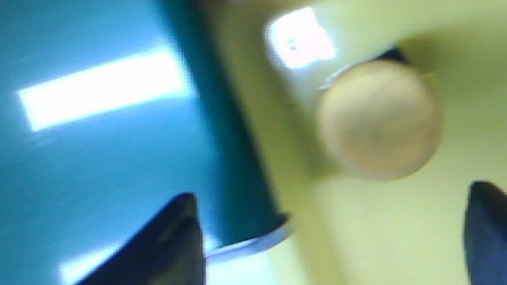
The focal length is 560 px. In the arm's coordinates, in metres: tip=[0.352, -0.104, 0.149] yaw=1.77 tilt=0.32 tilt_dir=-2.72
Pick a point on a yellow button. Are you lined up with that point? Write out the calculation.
Yellow button: pixel (378, 116)
Spot straight below the gripper: (353, 172)
Error right in the image ≈ 0.009 m
Error up in the image ≈ 0.018 m
Image right, in the arm's axes = (cos(yaw), sin(yaw)) = (cos(1.77), sin(1.77)) = (-0.198, 0.980)
Image up, in the arm's axes = (-sin(yaw), cos(yaw)) = (-0.980, -0.198)
Move = error right × image right + error up × image up = 0.009 × (-0.198, 0.980) + 0.018 × (-0.980, -0.198) = (-0.019, 0.005) m
Target = tip + move = (0.352, -0.104) + (-0.019, 0.005) = (0.333, -0.099) m
Distance to move = √((-0.019)² + 0.005²) = 0.01965 m
Lined up (within 0.02 m)? 0.01965 < 0.02, so yes
